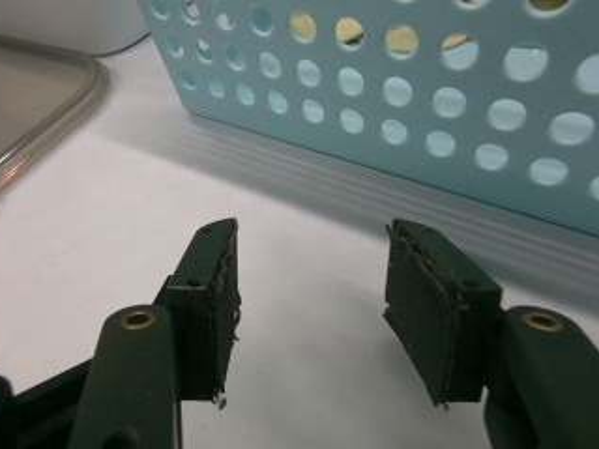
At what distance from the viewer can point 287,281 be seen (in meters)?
0.129

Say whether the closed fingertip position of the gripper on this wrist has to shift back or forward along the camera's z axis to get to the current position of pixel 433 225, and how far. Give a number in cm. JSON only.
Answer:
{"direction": "forward", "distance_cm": 2.3}

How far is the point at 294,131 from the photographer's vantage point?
0.158 metres

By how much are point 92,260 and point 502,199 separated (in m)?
0.141

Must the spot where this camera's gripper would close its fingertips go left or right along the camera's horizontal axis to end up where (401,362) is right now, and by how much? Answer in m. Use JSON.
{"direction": "right", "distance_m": 0.024}

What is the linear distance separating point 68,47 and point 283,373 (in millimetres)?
232

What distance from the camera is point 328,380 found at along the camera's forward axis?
10.9cm

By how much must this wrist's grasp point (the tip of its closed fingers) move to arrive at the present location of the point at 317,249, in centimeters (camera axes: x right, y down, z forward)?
(0.3, 0.2, 2.3)

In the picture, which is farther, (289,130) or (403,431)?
(289,130)

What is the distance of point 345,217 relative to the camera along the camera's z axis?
0.142 m

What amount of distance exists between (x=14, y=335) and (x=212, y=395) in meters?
0.092

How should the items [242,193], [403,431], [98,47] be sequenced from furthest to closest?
[98,47]
[242,193]
[403,431]

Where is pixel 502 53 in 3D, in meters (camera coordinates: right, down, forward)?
(0.048, -0.040, 0.098)

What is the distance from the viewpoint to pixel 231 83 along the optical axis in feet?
0.508

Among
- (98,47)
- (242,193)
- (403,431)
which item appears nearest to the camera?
(403,431)

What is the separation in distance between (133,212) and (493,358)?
0.433 ft

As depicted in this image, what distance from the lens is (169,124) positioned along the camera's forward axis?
0.614 feet

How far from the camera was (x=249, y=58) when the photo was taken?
0.140m

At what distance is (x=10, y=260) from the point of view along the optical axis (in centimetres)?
14.6

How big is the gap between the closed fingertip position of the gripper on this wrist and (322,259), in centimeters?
2.1

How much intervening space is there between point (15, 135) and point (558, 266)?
23.4cm

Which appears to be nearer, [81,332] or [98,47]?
[81,332]

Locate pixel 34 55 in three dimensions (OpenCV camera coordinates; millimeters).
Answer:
(-164, -105, 242)

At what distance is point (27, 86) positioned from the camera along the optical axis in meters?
0.221

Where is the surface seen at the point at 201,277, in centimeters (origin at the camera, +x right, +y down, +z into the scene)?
(-1.8, 1.0, 7.3)

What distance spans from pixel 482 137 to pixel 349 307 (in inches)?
2.44

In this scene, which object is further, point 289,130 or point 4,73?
point 4,73
